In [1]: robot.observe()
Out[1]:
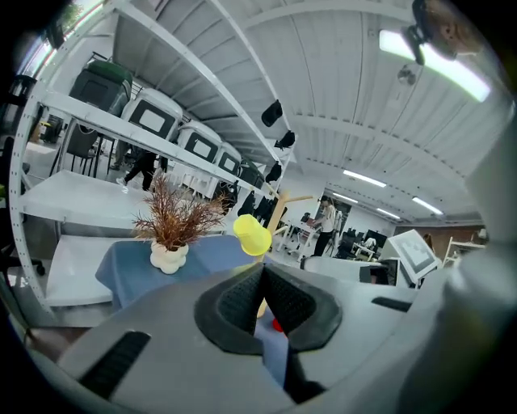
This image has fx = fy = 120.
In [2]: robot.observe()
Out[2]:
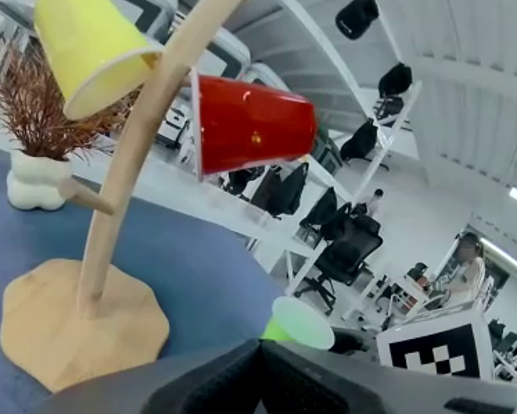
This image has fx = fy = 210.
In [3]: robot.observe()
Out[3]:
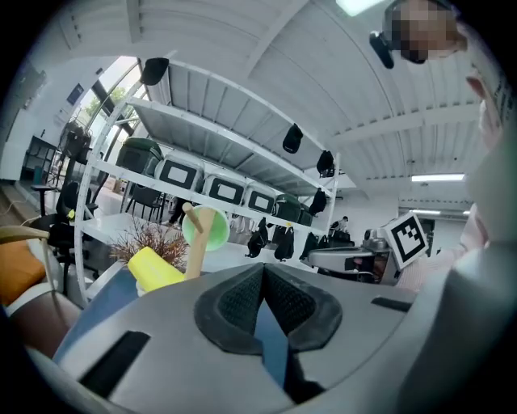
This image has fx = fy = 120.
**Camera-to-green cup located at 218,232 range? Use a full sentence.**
Seen from the camera, the green cup located at 218,232 lies at a depth of 182 millimeters.

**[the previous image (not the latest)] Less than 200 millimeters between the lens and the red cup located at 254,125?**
yes

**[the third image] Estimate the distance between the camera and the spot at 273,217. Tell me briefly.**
The depth at the spot at 273,217 is 831 millimeters.

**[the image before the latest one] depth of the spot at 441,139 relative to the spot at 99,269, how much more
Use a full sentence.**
The range offset of the spot at 441,139 beyond the spot at 99,269 is 2376 millimeters.

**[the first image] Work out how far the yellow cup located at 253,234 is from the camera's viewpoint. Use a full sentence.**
The yellow cup located at 253,234 appears at a camera distance of 217 millimeters.

